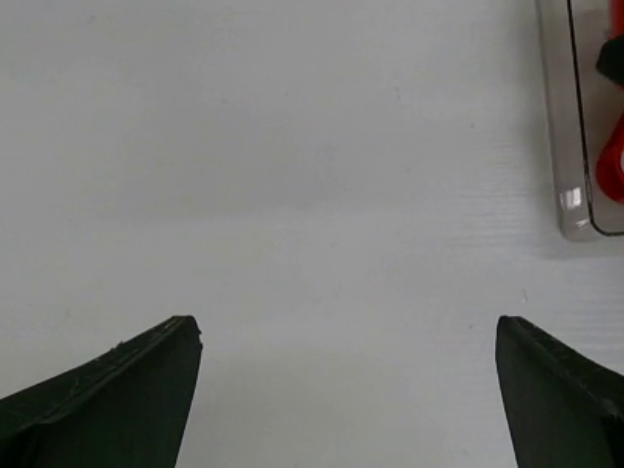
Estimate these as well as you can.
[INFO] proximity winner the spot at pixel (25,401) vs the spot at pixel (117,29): The spot at pixel (25,401)
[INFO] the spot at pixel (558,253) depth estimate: 0.318 m
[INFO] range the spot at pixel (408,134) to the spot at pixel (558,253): 0.107 m
